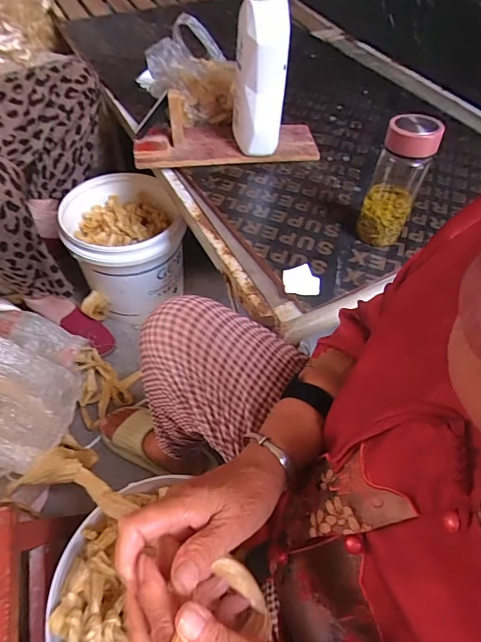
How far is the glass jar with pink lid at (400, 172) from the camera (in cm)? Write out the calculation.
Edge pixels: (421, 114), (376, 247)
True span ≈ 21.2 cm
Apparent span = √((421 - 376)² + (247 - 114)²) = 140 px
Focal length ≈ 410 px
Distance = focal length × true span / apparent span = 410 × 21.2 / 140 = 62.1 cm
